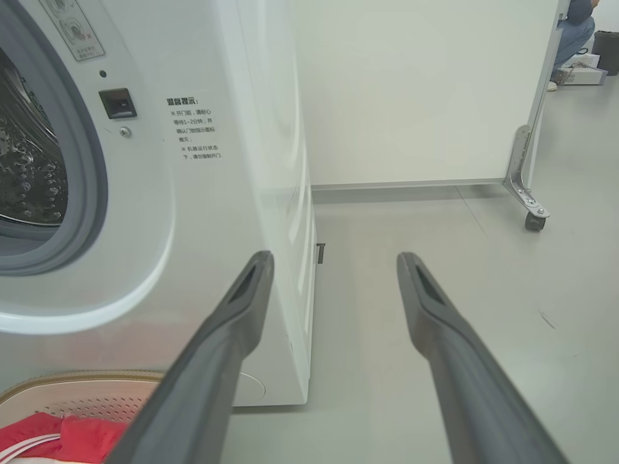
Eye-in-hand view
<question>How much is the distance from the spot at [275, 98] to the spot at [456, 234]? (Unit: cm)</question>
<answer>57.0 centimetres</answer>
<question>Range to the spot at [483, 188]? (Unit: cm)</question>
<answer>88.7 centimetres</answer>
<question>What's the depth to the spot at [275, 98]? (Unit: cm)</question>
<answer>31.4 centimetres</answer>
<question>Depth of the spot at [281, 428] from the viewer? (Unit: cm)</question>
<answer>41.4 centimetres</answer>
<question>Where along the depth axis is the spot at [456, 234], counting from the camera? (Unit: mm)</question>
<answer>725 millimetres</answer>
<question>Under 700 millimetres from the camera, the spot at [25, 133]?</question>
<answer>yes</answer>
